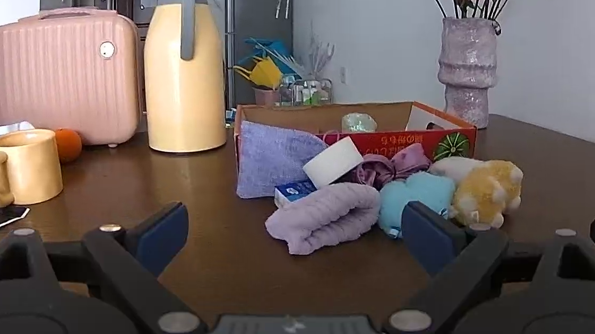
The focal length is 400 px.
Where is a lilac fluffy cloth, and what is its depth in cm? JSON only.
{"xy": [338, 212], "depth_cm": 35.2}
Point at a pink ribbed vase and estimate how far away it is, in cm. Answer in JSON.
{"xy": [468, 40], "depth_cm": 77.3}
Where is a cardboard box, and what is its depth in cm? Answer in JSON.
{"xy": [388, 140], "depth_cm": 49.8}
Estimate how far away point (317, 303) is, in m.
0.27
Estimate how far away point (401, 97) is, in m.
1.58
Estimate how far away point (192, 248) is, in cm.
34.6
